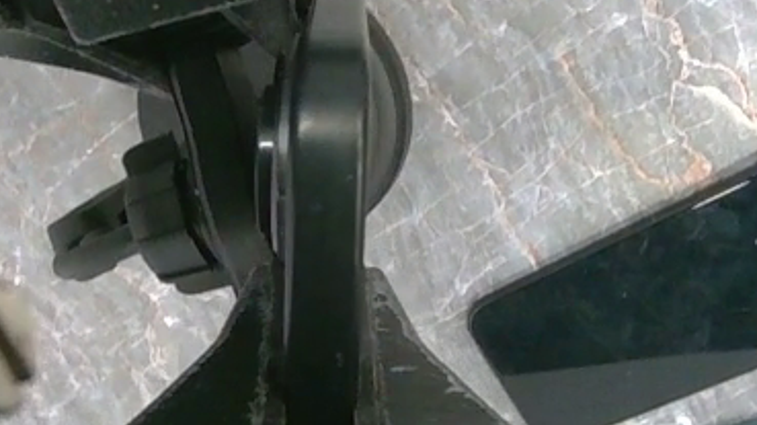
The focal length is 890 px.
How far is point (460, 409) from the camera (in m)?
0.085
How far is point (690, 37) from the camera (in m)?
0.317
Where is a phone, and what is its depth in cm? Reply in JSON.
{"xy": [735, 278], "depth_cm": 33.0}
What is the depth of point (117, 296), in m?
0.412
